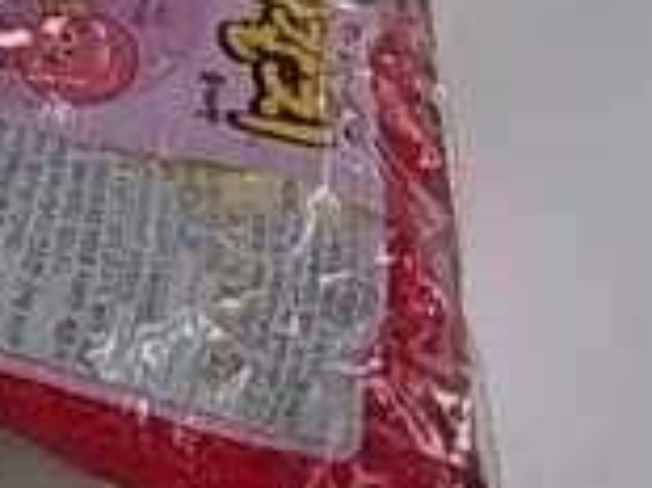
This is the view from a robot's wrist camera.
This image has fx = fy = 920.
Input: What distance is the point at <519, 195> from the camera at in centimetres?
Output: 32.3 cm.
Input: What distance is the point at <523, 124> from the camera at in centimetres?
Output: 35.1 cm.
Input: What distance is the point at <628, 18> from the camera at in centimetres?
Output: 44.0 cm.
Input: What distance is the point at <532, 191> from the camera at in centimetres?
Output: 32.7 cm.
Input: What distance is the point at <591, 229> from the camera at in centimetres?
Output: 32.8 cm.
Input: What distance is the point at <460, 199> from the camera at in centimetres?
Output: 30.9 cm.
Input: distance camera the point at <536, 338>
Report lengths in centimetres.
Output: 28.3 cm.
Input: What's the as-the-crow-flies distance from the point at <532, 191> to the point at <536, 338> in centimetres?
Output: 6.5 cm.
